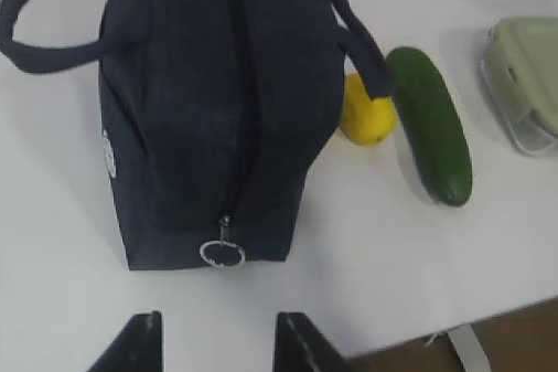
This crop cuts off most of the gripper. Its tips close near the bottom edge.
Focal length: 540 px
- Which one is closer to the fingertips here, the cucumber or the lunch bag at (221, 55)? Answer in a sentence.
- The fingertips lie closer to one of the cucumber and the lunch bag at (221, 55): the lunch bag.
